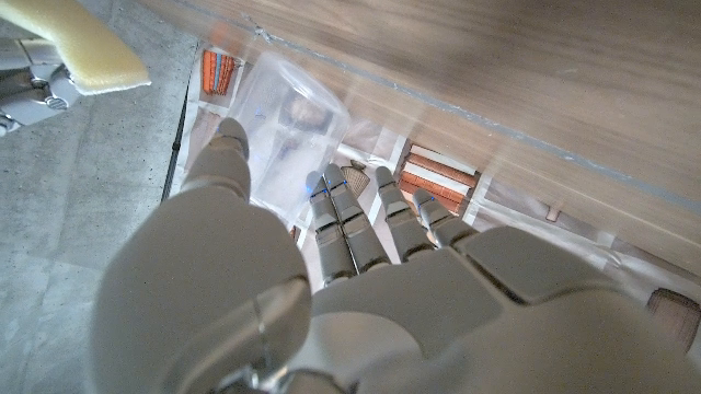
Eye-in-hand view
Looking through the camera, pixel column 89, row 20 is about 208 mm away.
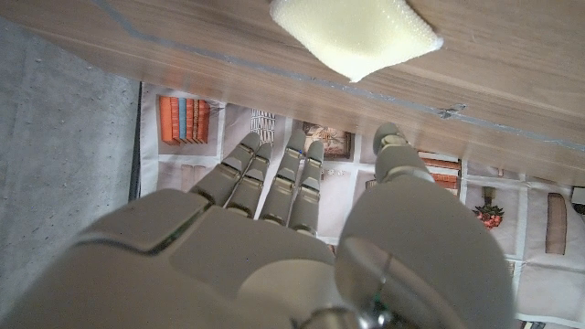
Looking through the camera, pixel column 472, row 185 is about 577 mm away.
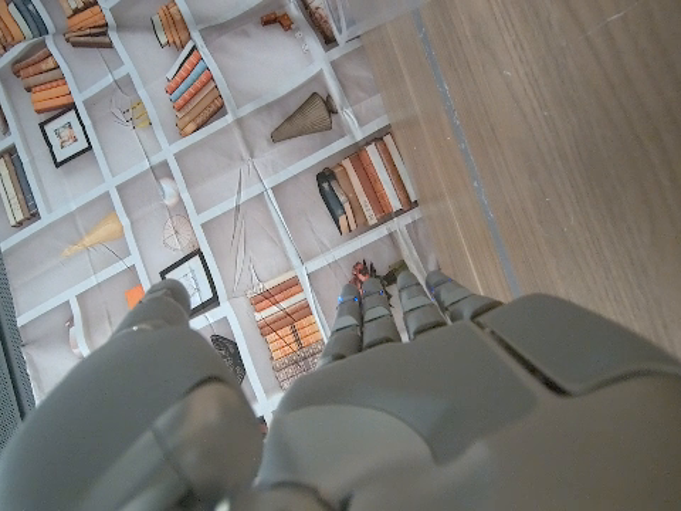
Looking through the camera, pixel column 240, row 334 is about 587 mm away.
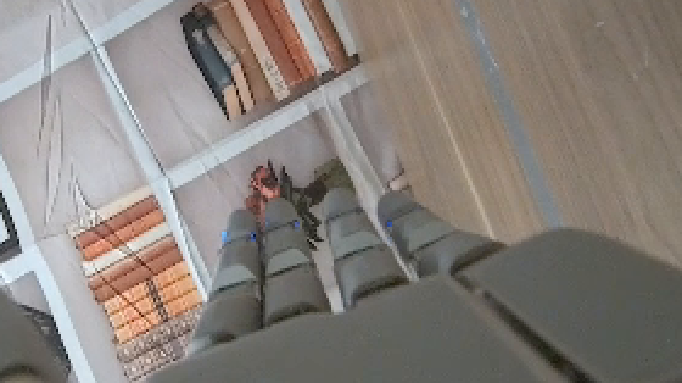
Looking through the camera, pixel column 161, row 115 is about 555 mm away.
